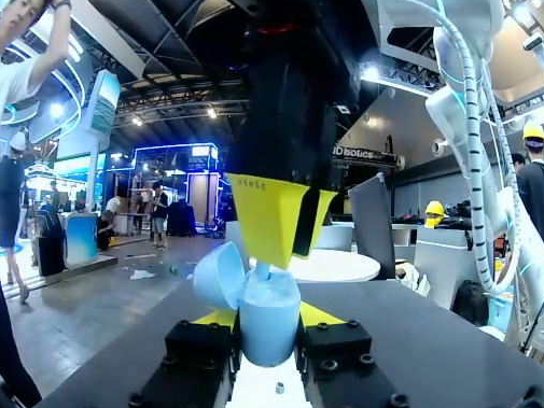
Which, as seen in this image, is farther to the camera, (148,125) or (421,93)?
(148,125)

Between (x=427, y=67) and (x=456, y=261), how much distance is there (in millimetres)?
2373

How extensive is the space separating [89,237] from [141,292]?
128.5cm

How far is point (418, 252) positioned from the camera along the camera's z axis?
6.182 feet

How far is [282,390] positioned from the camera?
0.627 ft

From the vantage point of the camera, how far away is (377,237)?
1054 mm

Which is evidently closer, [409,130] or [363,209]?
[363,209]

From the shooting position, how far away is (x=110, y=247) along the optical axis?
361.6cm

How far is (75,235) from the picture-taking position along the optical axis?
79.39 inches

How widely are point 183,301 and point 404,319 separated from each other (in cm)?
48.8

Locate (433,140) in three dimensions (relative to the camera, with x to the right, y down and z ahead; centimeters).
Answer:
(311.8, -127.8, 345.4)

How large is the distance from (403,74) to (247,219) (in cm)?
412.6

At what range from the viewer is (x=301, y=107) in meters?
0.08

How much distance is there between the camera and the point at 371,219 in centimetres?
111.2

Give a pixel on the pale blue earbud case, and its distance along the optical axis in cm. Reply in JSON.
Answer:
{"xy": [268, 333], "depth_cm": 8.2}

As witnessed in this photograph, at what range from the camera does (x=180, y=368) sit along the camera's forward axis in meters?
0.06

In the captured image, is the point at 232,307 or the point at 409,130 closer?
the point at 232,307

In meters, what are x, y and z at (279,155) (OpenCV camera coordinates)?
(0.002, -0.015, 0.068)
